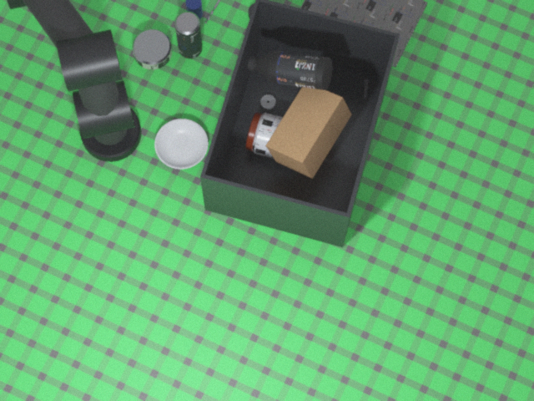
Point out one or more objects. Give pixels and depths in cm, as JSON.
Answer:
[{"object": "can", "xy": [188, 34], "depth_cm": 265.4}, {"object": "gear", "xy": [267, 104], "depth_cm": 273.3}]

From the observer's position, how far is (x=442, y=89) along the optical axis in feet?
9.050

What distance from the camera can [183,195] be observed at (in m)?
2.684

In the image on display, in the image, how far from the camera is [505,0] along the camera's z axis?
9.260 ft

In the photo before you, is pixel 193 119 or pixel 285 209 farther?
pixel 193 119

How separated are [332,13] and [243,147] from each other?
0.365 meters

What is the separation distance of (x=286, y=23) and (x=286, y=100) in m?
0.184

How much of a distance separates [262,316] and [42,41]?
78.1 centimetres

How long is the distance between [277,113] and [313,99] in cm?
19.2

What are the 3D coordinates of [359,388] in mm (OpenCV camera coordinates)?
(186, 378, 2565)

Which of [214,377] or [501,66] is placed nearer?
[214,377]

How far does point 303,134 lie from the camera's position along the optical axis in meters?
2.534

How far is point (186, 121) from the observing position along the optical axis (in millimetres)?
2706

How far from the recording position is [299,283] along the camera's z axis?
8.625 feet

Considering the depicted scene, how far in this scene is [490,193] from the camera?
2.689 metres

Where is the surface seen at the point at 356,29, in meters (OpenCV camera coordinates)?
(0.182, -0.346, 2.576)

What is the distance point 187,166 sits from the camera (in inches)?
105.54
